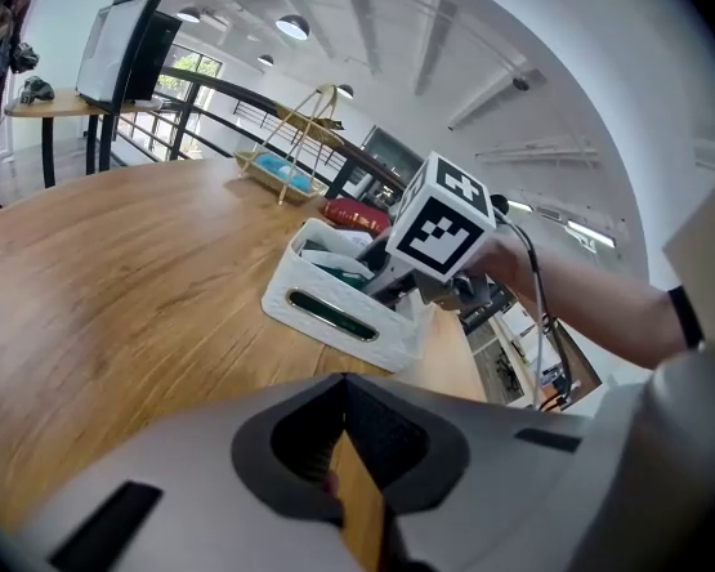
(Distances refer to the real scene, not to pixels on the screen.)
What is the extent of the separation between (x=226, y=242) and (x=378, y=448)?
0.33 meters

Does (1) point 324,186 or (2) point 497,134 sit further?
(2) point 497,134

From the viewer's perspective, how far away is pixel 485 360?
2.87 meters

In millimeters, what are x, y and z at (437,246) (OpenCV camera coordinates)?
(68, -33, 157)

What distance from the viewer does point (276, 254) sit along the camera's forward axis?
330 mm

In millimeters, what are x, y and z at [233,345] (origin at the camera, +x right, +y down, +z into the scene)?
(-134, 67, 185)

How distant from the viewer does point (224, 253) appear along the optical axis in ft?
0.84

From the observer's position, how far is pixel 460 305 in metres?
0.22

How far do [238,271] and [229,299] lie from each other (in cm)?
5.6

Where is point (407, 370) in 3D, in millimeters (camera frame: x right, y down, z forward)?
(91, 152, 332)

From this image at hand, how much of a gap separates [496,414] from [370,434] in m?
0.06

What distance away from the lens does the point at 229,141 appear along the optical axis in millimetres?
3161

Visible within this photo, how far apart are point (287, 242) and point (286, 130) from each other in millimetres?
5486

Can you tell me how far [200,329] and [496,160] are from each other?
616.8 cm

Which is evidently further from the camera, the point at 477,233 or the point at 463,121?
the point at 463,121

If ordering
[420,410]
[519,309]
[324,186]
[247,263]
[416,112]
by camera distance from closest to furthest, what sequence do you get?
[420,410] < [247,263] < [324,186] < [519,309] < [416,112]

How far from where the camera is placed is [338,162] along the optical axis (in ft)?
16.95

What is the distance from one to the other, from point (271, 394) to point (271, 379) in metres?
0.13

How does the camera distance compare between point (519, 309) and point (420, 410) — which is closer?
point (420, 410)

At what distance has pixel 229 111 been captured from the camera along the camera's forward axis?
3.29 meters

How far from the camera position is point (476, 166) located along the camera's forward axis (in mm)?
4463

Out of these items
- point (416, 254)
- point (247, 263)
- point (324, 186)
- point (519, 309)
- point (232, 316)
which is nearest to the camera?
point (416, 254)

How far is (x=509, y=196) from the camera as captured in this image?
15.092 ft
